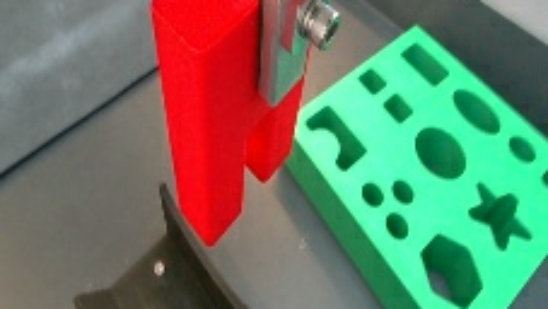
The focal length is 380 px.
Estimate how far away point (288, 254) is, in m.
0.396
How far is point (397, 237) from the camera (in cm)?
37.7
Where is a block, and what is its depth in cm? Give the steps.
Location: (430, 184)
Edge pixels: (351, 257), (535, 128)
Size in pixels = √((535 − 351)² + (257 − 128)²) = 225 px
True size ≈ 23.9 cm
Depth = focal length × true size / size in pixels = 380 × 23.9 / 225 = 40.4 cm
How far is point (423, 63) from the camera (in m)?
0.488
